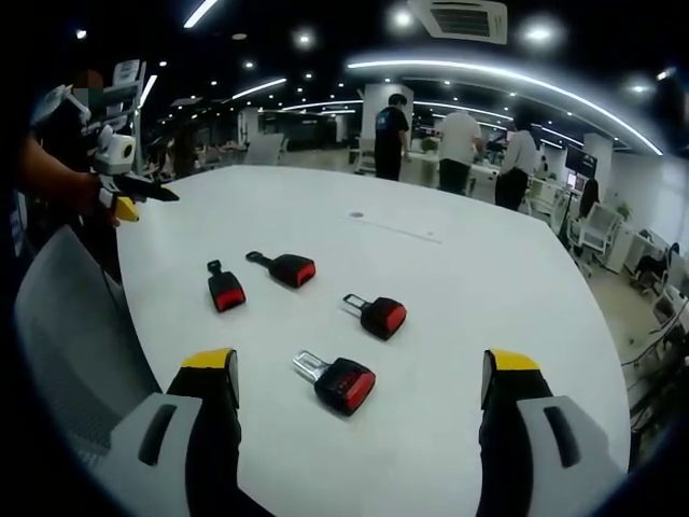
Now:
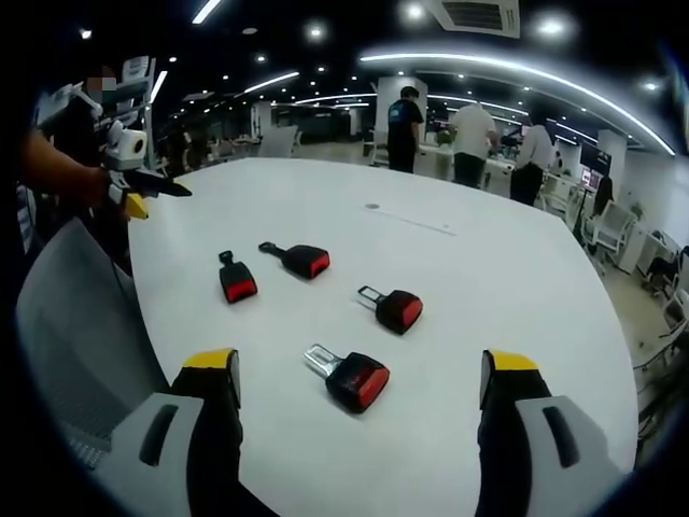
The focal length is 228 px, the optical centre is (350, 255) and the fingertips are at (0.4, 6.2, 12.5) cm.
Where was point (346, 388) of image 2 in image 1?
[334, 391]
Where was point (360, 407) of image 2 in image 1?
[348, 410]
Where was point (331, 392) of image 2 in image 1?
[319, 396]
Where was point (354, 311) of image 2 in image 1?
[340, 318]
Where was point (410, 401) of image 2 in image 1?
[397, 403]
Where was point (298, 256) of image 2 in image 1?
[285, 266]
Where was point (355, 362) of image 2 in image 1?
[342, 367]
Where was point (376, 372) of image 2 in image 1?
[362, 376]
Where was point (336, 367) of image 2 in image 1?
[324, 372]
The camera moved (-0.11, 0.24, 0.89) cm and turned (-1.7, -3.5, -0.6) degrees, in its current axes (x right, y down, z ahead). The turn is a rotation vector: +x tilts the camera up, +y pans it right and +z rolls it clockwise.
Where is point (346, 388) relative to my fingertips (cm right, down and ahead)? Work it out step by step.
Same point in image 1: (334, 391)
Lens distortion: too large to triangulate
Depth ~ 17.7 cm
Right of the camera ~ -0.4 cm
Down from the camera ~ 11.8 cm
Offset = (right, down, depth) - fingertips = (-0.4, 11.8, 17.7) - (0.4, 6.2, 12.5) = (-0.8, 5.6, 5.2) cm
Between the fingers? no
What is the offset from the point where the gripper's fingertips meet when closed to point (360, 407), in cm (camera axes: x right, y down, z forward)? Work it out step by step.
Same point in image 1: (348, 410)
Lens distortion: too large to triangulate
Depth ~ 17.1 cm
Right of the camera ~ 0.8 cm
Down from the camera ~ 13.7 cm
Offset = (right, down, depth) - fingertips = (0.8, 13.7, 17.1) - (0.4, 6.2, 12.5) = (0.4, 7.5, 4.6) cm
Between the fingers? no
